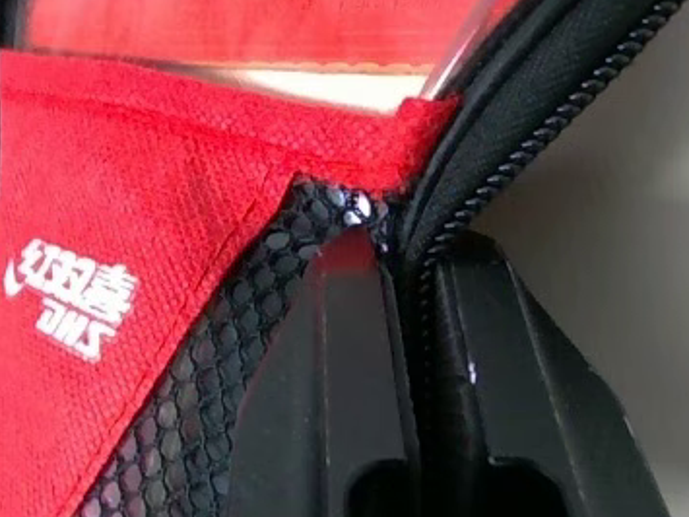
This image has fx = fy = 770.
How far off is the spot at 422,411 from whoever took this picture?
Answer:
7.8 cm.
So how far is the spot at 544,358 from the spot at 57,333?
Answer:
8.1 cm.
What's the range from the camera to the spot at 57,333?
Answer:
12.2 cm.
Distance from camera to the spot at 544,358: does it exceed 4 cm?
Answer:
Yep.
